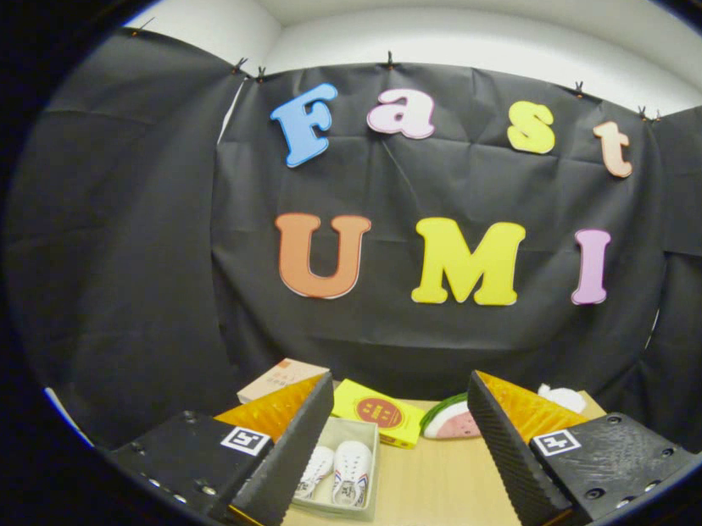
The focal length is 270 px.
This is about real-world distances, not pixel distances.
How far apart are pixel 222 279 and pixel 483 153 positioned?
1.019 metres

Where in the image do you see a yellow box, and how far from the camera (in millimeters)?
(379,412), 587 millimeters

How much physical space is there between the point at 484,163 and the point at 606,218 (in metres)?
0.488

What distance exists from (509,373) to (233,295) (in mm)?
1022

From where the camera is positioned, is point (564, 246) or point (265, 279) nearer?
point (564, 246)

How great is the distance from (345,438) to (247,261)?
0.698 m

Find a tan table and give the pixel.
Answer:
(437, 490)

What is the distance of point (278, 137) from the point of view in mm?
849

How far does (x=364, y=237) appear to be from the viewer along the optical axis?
80.8cm

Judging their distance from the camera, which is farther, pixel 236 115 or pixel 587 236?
pixel 236 115

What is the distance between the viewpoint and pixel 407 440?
0.491m

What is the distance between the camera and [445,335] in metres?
0.775

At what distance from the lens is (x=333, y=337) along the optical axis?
2.824 feet

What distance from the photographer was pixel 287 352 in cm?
90.3

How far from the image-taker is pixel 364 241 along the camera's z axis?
809 mm

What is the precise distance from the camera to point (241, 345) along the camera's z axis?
38.24 inches

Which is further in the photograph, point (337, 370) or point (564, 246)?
point (337, 370)

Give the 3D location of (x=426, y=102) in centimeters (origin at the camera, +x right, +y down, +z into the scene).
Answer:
(21.2, -59.9, 71.0)

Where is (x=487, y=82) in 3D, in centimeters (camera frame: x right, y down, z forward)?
(41.5, -71.7, 64.1)
